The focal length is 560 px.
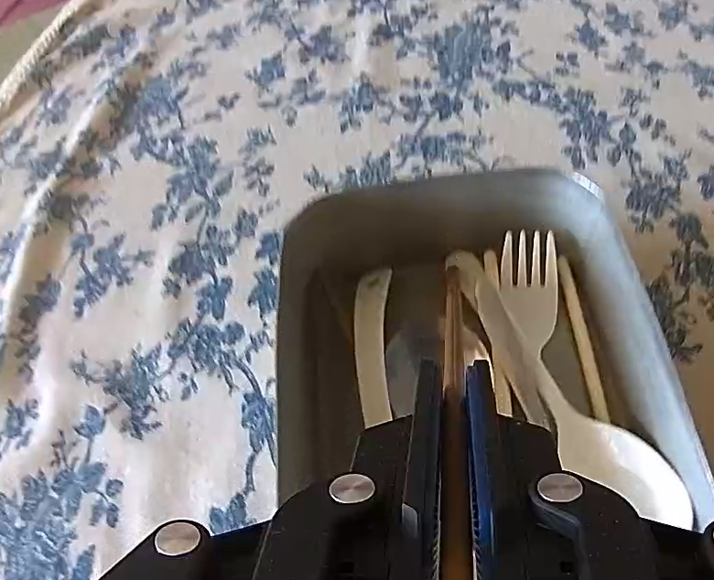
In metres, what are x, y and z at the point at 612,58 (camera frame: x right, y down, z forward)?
(0.174, -0.161, 0.337)

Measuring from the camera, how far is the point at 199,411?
0.231 m

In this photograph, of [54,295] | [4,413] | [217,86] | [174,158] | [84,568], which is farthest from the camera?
[217,86]

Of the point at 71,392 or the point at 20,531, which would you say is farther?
the point at 71,392

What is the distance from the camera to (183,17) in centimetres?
46.0

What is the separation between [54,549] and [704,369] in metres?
0.288

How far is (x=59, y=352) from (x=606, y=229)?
0.853 feet

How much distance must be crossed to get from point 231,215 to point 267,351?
89 millimetres

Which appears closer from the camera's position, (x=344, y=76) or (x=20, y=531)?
(x=20, y=531)

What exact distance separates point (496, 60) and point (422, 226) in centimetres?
18.4

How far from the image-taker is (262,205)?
0.974ft

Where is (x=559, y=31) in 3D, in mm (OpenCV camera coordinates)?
(145, -190, 363)

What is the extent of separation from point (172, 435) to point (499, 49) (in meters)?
0.315

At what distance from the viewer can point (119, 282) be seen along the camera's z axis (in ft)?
0.923

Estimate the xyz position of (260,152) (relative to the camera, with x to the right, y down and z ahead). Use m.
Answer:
(-0.058, -0.080, 0.323)

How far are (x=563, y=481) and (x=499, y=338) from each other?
0.442 ft

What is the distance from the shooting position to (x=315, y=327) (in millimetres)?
216

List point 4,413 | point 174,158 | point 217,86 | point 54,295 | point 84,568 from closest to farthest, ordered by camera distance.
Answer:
point 84,568, point 4,413, point 54,295, point 174,158, point 217,86

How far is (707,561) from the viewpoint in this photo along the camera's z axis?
0.059 metres

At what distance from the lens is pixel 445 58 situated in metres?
0.356

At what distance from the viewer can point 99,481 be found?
21.7cm

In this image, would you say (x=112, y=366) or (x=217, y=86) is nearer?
(x=112, y=366)

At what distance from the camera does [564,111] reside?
0.307 m
